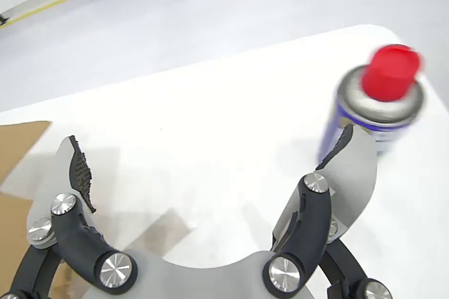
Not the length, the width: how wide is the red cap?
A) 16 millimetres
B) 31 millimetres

B)

